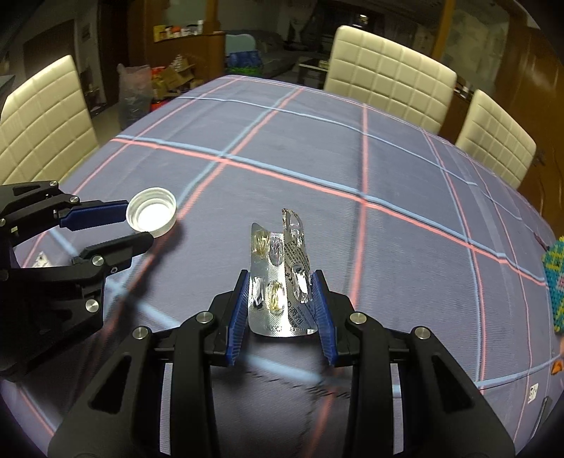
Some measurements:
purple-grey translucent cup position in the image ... No purple-grey translucent cup visible
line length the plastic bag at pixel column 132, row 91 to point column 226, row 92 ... 76.7in
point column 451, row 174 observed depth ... 11.5in
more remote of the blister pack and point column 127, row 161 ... Point column 127, row 161
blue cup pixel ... Blue cup not found
